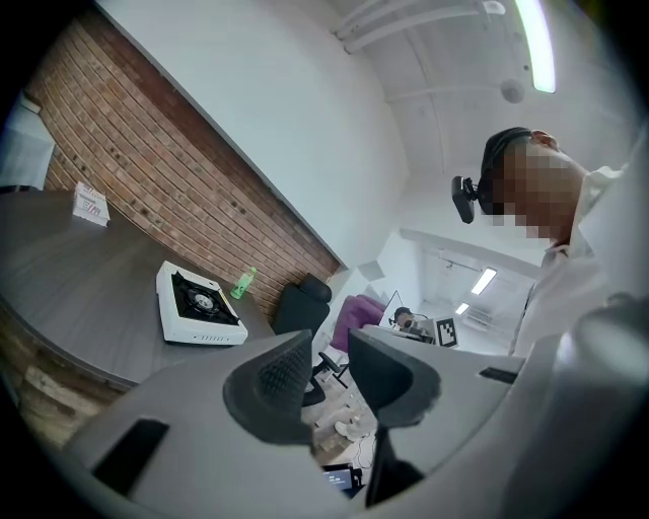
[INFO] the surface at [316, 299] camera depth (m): 1.339
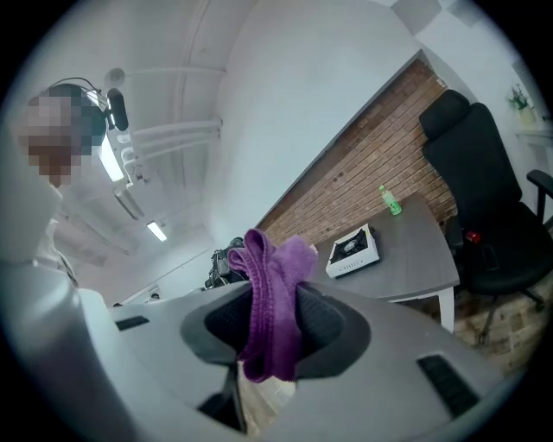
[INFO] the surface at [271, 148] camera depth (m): 1.208
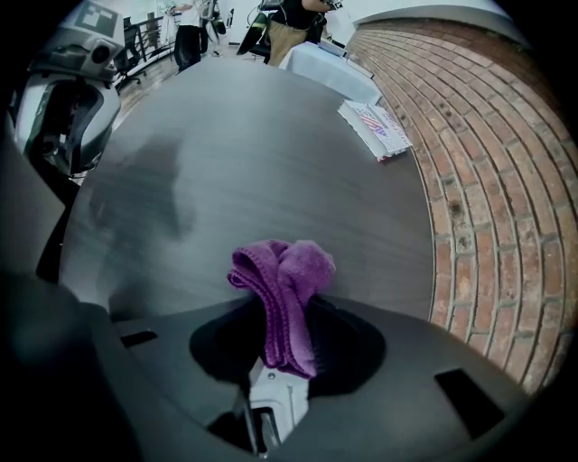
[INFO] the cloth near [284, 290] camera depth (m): 0.094
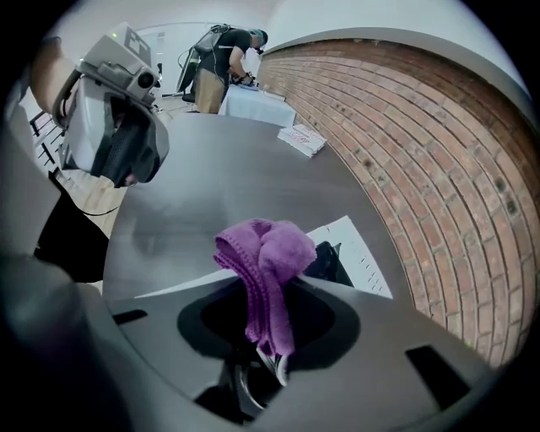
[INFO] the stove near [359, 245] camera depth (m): 0.184
